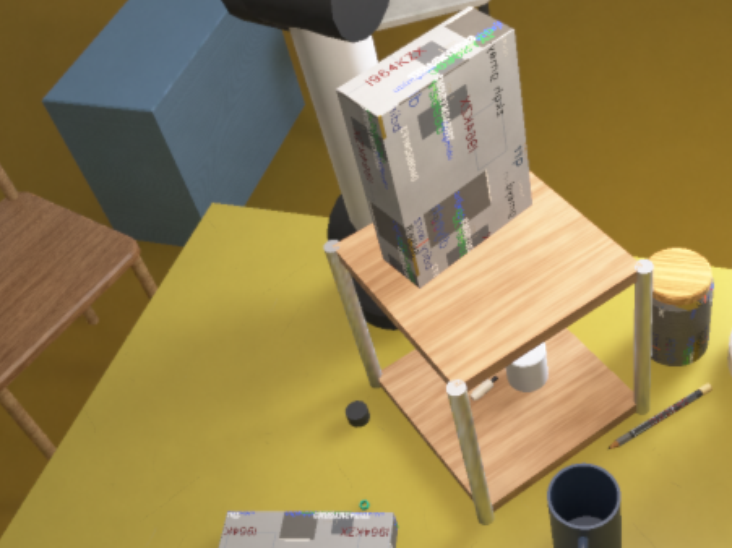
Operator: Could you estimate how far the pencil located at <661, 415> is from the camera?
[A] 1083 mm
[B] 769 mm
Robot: A
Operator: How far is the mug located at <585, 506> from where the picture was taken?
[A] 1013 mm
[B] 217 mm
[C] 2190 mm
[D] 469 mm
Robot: A
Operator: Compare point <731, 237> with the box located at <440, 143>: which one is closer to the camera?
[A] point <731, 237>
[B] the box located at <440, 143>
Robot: B
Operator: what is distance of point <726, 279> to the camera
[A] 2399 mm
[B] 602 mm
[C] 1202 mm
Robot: C
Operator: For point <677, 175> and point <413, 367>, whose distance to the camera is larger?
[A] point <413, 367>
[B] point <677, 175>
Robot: B
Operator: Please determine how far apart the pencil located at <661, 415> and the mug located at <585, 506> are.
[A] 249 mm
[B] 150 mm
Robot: B
